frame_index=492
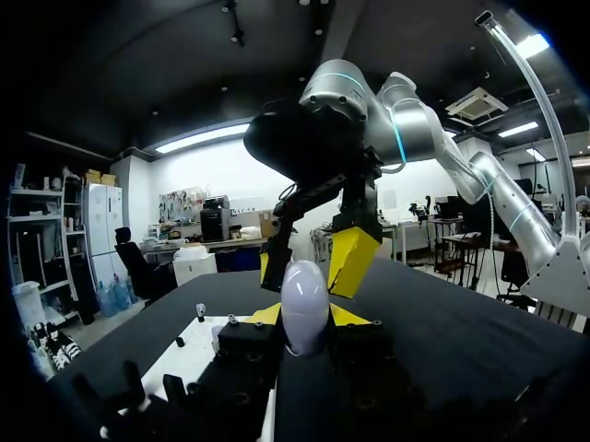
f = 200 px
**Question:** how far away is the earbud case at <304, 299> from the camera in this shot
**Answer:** 0.09 meters

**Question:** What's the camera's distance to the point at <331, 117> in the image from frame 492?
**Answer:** 0.17 meters

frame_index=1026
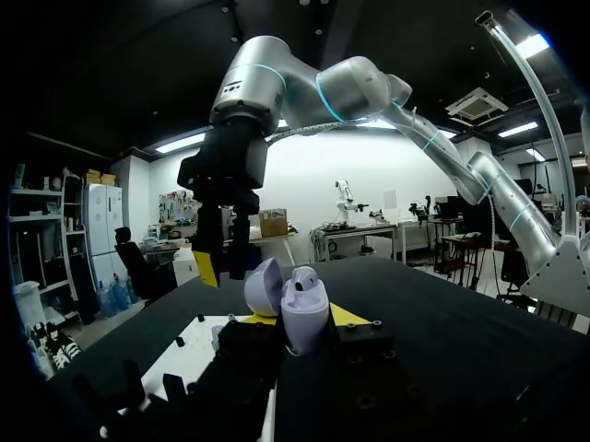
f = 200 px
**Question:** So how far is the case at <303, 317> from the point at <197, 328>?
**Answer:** 0.26 meters

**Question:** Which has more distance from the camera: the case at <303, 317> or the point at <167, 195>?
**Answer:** The point at <167, 195>

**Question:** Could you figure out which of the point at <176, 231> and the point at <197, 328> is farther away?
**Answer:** The point at <176, 231>

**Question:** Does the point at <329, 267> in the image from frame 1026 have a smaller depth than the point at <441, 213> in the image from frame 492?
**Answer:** Yes

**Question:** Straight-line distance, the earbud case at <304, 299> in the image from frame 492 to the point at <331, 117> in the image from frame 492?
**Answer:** 0.17 meters

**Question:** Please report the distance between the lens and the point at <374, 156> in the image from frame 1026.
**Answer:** 3.13 meters

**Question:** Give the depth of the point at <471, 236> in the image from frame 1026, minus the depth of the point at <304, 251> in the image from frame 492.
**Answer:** -2.28 meters

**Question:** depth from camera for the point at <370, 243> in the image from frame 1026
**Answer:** 3.14 meters

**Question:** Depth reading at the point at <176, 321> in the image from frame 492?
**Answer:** 0.28 meters

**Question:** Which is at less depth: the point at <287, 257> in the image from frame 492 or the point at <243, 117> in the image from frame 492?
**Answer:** The point at <287, 257> in the image from frame 492

